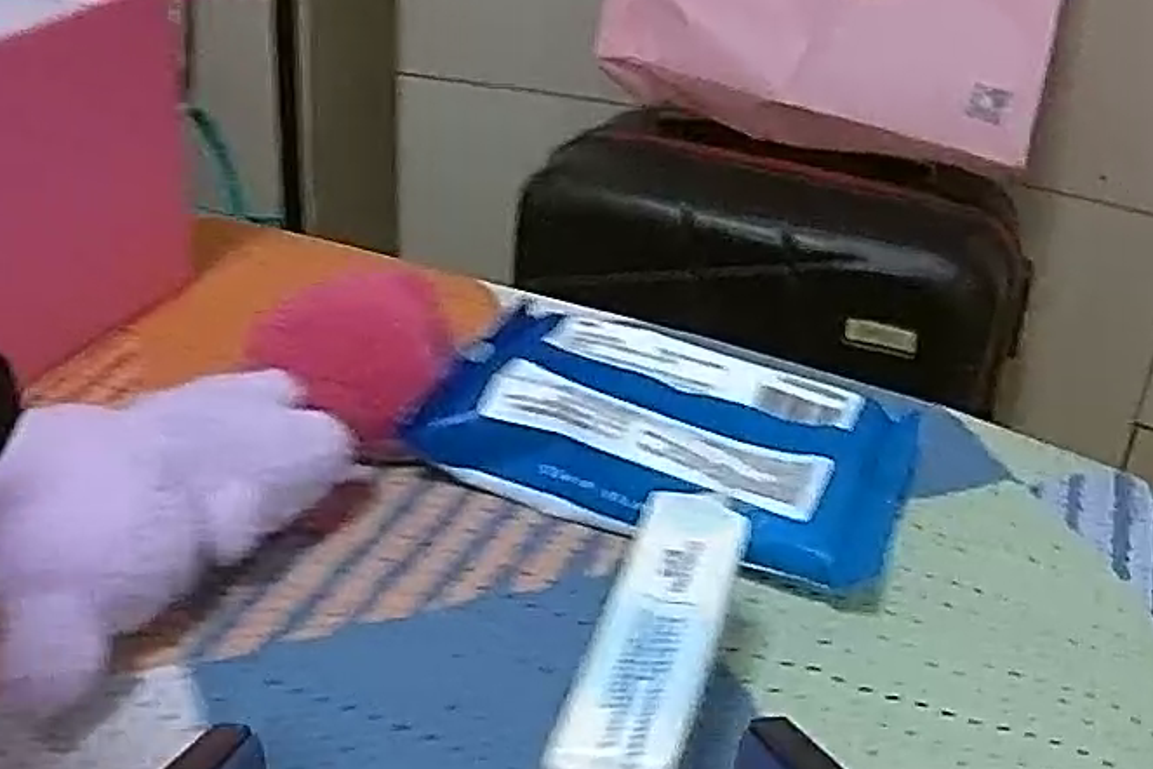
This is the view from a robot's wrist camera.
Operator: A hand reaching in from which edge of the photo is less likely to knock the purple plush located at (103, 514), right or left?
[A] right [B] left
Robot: [A]
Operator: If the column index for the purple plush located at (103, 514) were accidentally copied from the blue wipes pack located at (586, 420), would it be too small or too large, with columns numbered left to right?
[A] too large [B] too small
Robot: [A]
